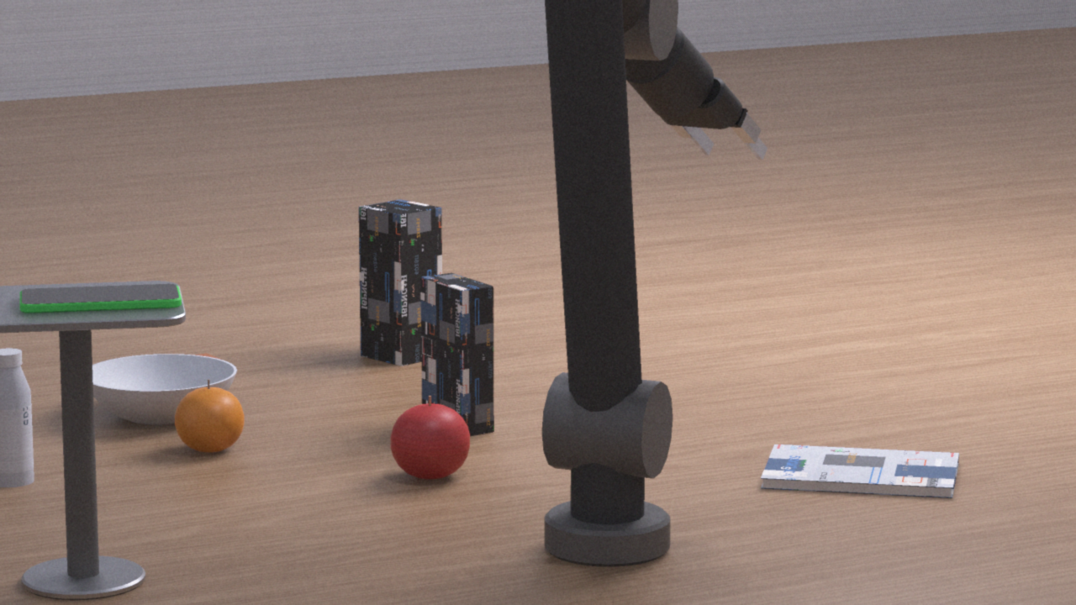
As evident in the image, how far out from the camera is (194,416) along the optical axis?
318.6cm

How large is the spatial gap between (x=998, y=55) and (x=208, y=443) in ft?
11.032

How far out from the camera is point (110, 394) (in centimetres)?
329.3

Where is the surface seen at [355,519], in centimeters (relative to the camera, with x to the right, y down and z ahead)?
(-18.1, 21.5, 297.7)

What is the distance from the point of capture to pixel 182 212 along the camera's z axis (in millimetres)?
4547

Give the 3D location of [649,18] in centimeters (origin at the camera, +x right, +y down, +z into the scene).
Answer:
(10.8, -27.6, 293.4)

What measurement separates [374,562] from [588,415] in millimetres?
246

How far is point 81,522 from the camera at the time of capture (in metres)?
2.756

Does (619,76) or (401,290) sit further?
(401,290)

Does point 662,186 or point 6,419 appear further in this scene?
point 662,186

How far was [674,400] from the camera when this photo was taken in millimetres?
3438

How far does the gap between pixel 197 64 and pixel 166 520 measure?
289.0cm

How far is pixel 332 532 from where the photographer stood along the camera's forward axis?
2.936 meters

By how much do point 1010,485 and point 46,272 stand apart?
1561 millimetres

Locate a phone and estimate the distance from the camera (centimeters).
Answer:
(99, 298), 270.1 centimeters

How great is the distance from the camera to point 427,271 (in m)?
3.600

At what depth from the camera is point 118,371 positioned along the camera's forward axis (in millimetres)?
3417

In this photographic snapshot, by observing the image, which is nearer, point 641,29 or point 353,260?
point 641,29
